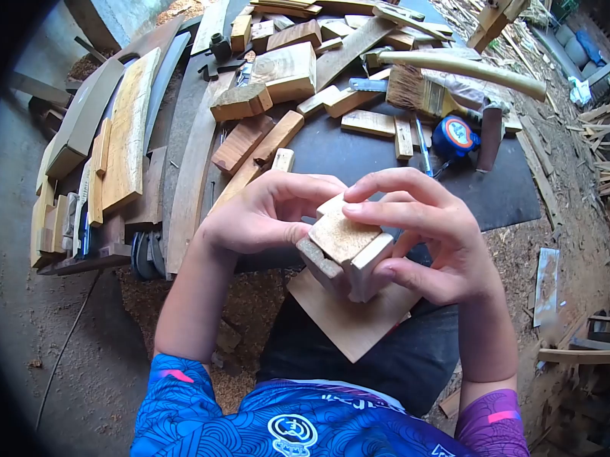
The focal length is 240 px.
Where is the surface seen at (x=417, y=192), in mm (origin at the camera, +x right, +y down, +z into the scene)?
(80, -26, 155)

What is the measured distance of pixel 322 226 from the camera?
0.16 metres

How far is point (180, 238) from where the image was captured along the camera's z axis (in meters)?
0.30

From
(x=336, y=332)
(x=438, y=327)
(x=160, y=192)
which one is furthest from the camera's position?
(x=438, y=327)

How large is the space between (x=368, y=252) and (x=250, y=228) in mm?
103

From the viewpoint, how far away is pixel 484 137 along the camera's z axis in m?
0.25

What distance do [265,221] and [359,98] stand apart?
23.2 centimetres

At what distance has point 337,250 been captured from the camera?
147 millimetres

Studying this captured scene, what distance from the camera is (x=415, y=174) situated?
15.3 cm

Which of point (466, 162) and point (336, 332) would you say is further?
point (466, 162)

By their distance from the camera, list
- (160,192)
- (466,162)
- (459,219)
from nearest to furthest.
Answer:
(459,219) → (466,162) → (160,192)

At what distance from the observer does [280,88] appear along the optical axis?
28.4 centimetres

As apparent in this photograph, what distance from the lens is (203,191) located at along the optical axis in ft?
1.02

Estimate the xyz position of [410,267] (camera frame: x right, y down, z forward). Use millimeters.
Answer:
(72, 27, 150)

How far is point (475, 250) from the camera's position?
5.48 inches

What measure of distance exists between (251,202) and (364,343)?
16.8 cm

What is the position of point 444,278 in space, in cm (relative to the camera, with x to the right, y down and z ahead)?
(10.2, 3.7, 14.8)

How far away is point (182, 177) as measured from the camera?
309mm

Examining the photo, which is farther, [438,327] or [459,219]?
[438,327]

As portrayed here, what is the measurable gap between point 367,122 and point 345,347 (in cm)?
28.8

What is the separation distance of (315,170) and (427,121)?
185 millimetres

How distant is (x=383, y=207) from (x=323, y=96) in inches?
9.36
